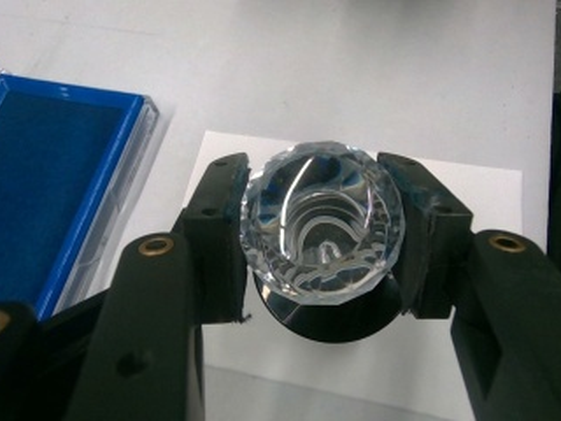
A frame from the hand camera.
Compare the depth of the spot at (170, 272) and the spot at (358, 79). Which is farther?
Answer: spot at (358, 79)
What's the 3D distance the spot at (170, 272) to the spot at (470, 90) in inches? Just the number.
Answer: 6.8
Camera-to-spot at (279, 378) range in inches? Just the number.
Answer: 5.8
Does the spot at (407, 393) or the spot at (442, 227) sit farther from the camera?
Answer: spot at (407, 393)
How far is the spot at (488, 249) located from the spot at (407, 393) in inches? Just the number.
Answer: 3.5
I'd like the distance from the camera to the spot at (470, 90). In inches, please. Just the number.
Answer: 7.1
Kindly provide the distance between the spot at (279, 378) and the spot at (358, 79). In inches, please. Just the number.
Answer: 5.6
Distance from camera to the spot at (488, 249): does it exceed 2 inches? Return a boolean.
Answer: True
